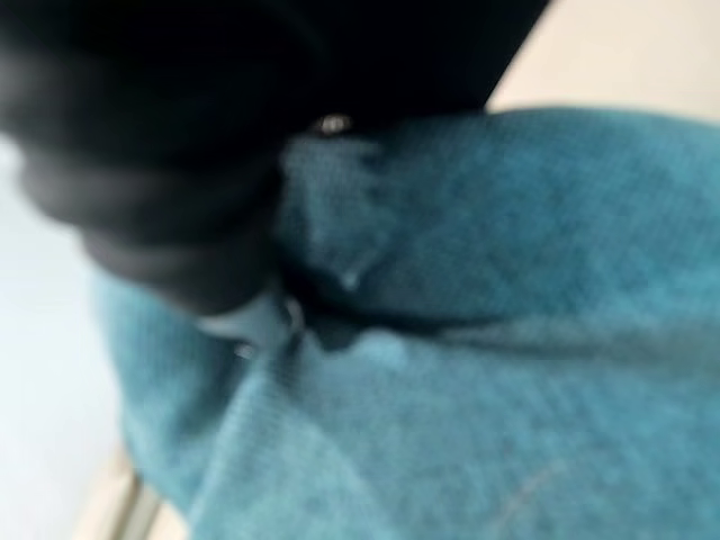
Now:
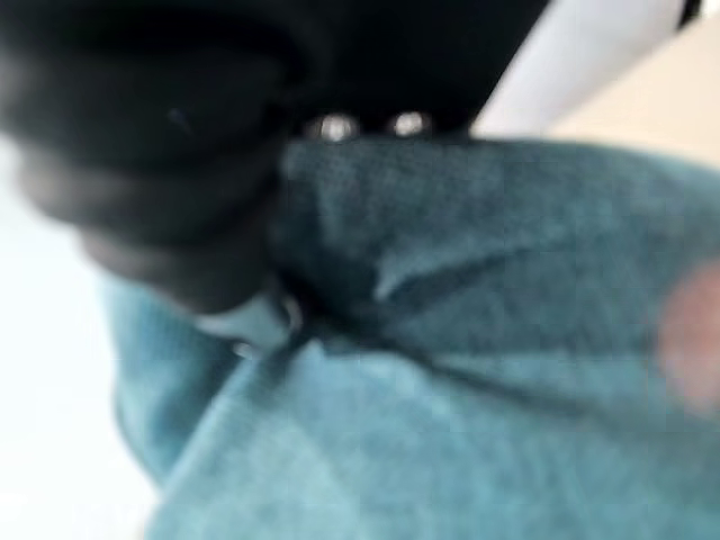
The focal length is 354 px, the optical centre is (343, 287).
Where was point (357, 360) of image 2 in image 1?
moved
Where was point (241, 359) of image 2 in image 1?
moved
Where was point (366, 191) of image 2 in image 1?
moved
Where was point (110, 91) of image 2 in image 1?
on the gripper
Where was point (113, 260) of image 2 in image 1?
on the gripper
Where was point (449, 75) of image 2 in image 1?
on the gripper
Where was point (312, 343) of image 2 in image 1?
moved
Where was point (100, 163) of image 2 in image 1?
on the gripper
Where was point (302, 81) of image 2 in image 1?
on the gripper
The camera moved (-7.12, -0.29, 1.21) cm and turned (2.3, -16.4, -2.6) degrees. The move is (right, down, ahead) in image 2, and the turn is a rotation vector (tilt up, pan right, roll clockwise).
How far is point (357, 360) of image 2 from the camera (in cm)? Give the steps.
Match in image 1: it moved, so can't triangulate
Depth ≈ 10.1 cm
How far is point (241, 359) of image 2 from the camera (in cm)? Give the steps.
Match in image 1: it moved, so can't triangulate
Depth ≈ 10.6 cm
